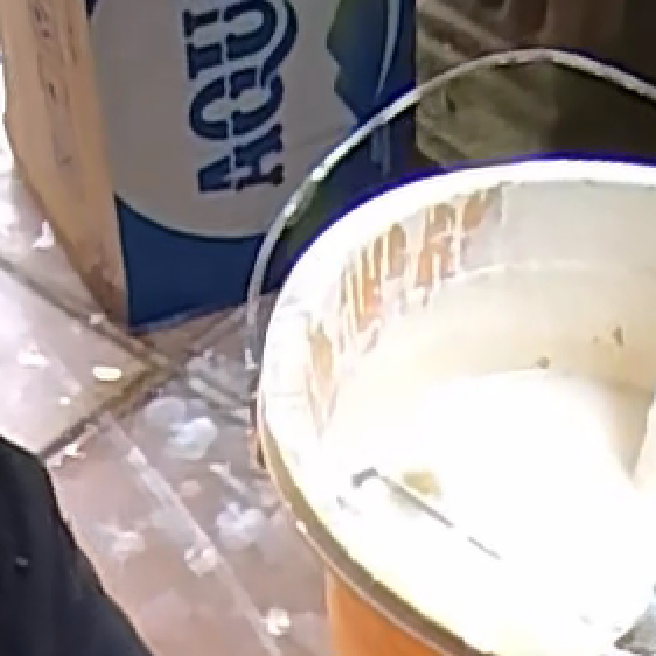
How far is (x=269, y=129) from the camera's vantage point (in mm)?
927

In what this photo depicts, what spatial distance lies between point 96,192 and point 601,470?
0.403 meters

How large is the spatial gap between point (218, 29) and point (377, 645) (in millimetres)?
428

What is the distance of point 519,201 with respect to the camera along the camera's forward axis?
0.688 meters

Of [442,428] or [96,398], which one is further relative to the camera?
[96,398]

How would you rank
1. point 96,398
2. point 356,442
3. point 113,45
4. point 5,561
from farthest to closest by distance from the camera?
point 96,398, point 113,45, point 356,442, point 5,561

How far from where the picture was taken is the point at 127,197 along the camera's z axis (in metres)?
0.921

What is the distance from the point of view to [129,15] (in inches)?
32.64

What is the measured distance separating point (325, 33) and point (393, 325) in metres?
0.286

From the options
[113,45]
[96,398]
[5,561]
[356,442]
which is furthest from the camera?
[96,398]

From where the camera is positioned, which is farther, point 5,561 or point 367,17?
point 367,17

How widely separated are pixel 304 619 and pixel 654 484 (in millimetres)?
227

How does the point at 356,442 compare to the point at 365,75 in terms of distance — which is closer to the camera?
the point at 356,442

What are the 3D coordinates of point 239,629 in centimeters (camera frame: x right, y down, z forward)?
(-5.0, 16.8, 79.8)

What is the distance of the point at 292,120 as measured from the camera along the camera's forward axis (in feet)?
3.042

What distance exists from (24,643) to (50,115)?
0.687 meters

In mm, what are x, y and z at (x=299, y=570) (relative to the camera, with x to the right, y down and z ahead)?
(-17, 140, 825)

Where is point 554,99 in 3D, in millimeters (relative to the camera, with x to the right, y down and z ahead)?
(167, -169, 1035)

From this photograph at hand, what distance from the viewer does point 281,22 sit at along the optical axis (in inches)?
34.76

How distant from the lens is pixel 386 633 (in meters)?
0.571

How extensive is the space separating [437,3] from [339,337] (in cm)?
56.2

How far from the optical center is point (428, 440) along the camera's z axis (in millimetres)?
712

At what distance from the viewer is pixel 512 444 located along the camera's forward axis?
0.714 m
